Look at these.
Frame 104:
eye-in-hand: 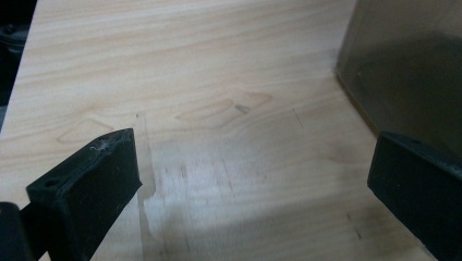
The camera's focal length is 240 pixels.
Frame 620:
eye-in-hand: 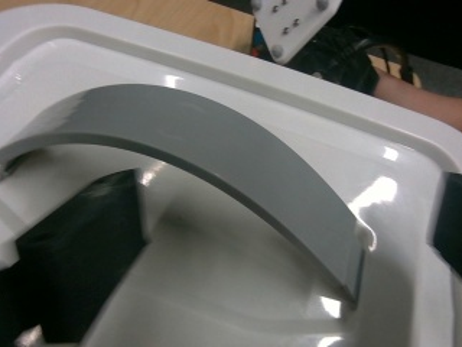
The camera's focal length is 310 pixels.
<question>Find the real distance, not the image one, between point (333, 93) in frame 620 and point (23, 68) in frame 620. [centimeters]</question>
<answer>Approximately 14.6 centimetres</answer>
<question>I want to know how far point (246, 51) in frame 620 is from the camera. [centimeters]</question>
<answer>Approximately 35.6 centimetres</answer>
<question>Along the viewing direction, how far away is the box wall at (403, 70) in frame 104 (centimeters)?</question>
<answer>Approximately 11.8 centimetres</answer>
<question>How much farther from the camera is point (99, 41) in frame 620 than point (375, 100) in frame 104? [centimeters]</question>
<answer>2.3 centimetres</answer>
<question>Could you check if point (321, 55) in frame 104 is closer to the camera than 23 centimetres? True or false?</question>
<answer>True</answer>
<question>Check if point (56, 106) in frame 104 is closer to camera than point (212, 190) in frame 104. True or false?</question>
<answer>False</answer>
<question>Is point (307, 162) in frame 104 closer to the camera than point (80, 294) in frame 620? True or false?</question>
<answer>False</answer>
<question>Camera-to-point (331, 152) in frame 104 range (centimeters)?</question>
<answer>Approximately 13.3 centimetres</answer>
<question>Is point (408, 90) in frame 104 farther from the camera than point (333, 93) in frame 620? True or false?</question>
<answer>False</answer>
